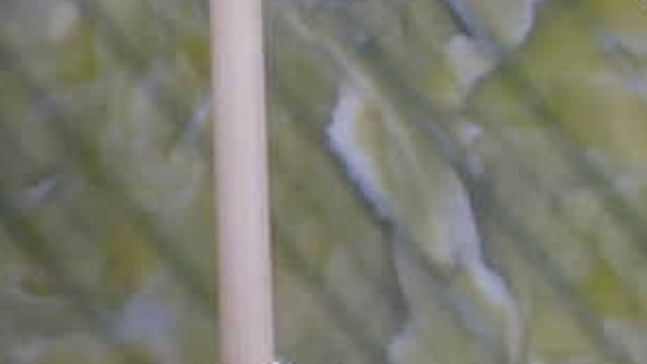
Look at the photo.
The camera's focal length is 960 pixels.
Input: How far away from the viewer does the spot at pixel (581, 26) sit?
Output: approximately 41.7 cm
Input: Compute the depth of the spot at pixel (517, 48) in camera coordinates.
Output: approximately 41.4 cm
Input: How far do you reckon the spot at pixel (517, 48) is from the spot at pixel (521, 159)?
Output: approximately 4.7 cm
